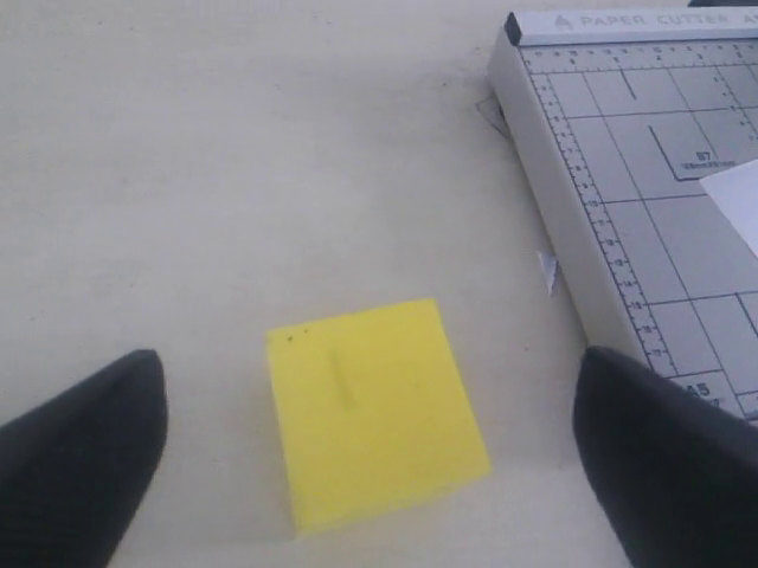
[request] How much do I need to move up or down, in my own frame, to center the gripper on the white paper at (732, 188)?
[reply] Up 0.4 cm
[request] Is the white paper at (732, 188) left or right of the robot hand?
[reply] Right
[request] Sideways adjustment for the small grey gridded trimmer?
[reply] Right 12.7 cm
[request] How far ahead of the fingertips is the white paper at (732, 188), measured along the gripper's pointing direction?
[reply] About 17.4 cm
